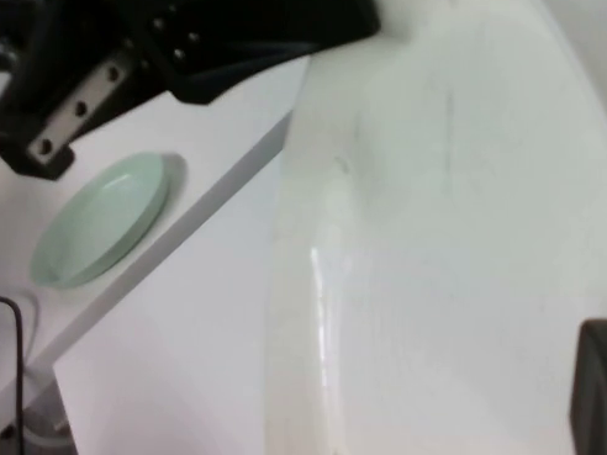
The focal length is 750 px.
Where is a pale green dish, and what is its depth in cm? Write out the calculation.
Position in the image: (99, 220)
Edge pixels: (40, 284), (164, 160)
Size in the image = √((164 − 40)² + (284 − 160)²) = 175 px
Real size ≈ 16.6 cm
Distance from the camera = focal length × real size / size in the image = 750 × 16.6 / 175 = 71.1 cm
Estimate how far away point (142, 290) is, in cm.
64.8
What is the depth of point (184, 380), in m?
0.545
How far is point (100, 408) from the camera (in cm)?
57.8
